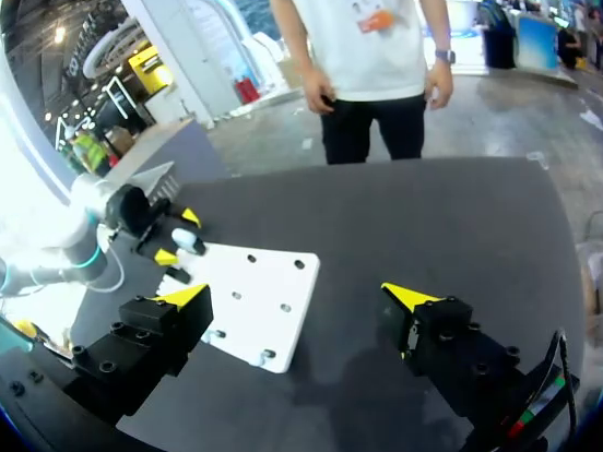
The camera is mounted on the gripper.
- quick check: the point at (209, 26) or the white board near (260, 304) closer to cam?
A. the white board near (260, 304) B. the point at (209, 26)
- A
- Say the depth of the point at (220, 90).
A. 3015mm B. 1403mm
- A
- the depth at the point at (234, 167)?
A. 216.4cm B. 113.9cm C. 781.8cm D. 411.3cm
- A
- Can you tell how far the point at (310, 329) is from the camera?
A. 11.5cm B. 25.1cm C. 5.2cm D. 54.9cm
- B
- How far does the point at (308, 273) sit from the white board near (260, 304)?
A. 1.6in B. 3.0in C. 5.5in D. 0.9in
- B
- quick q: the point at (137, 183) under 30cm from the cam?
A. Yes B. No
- B
